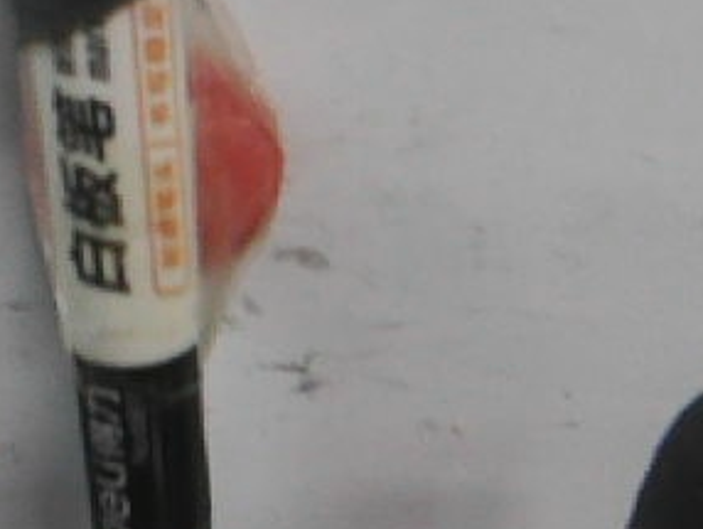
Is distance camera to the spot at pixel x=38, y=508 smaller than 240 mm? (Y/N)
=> Y.
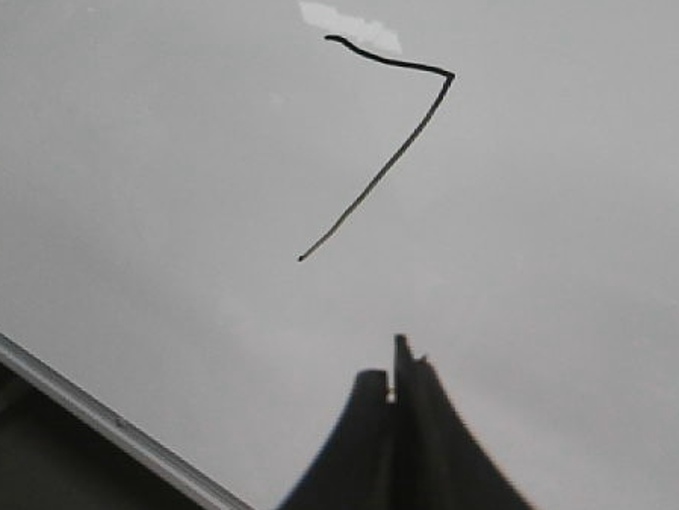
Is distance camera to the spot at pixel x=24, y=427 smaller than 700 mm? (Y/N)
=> N.
